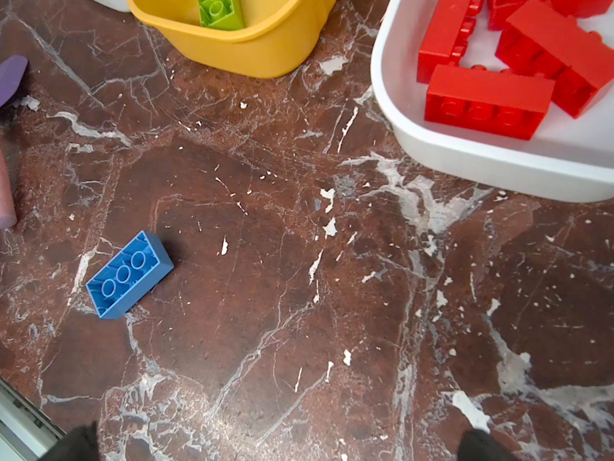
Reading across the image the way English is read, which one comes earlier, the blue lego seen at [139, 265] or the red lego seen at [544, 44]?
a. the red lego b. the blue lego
b. the blue lego

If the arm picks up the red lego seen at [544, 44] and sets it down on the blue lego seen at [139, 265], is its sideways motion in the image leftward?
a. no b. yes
b. yes

